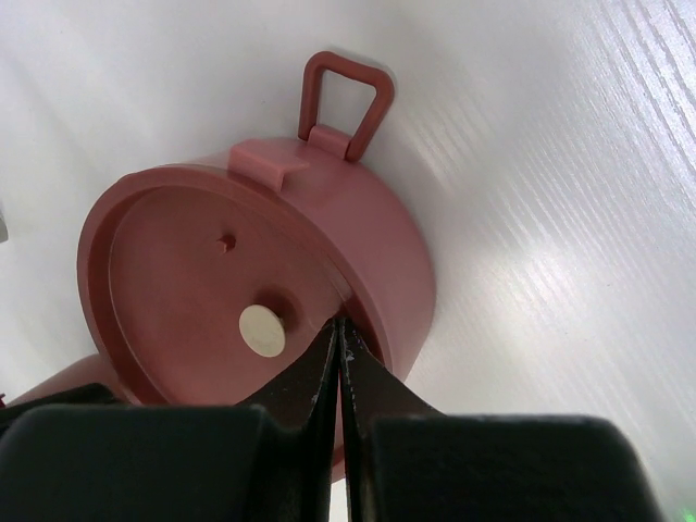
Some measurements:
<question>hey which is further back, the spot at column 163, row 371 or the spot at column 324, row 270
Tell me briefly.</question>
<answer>I'd go with the spot at column 163, row 371.</answer>
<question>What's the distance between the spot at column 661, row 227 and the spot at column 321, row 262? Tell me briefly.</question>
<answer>About 0.124 m apart.</answer>
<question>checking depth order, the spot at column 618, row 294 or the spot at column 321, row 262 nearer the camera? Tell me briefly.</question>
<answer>The spot at column 321, row 262 is nearer the lens.</answer>
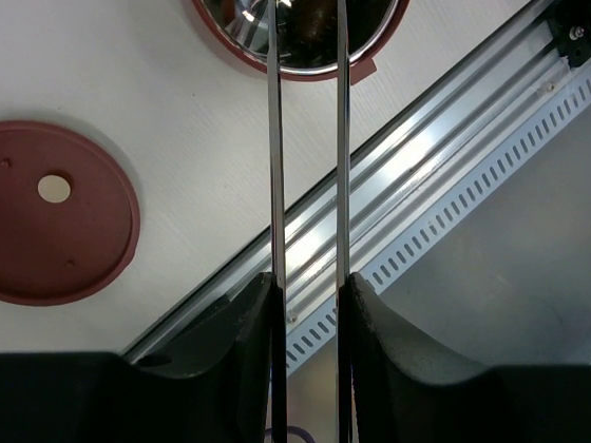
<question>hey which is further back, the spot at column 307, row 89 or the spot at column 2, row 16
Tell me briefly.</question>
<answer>I'd go with the spot at column 307, row 89.</answer>
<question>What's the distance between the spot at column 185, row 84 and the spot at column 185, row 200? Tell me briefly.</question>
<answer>About 0.093 m apart.</answer>
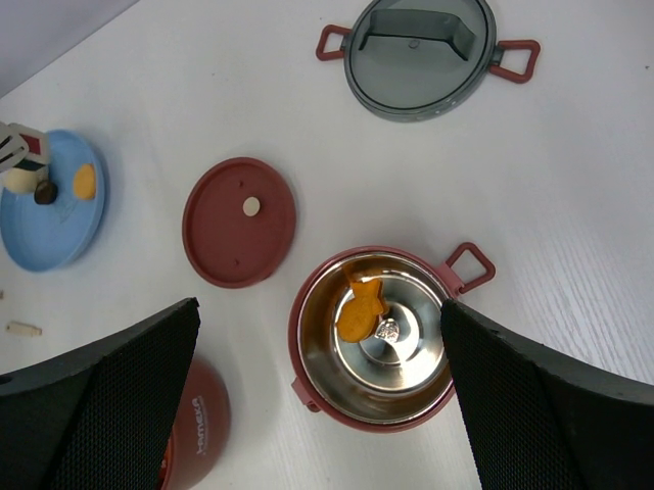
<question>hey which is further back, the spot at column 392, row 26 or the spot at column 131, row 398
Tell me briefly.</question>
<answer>I'd go with the spot at column 392, row 26.</answer>
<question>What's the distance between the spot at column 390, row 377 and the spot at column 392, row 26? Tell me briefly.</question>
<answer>About 0.318 m apart.</answer>
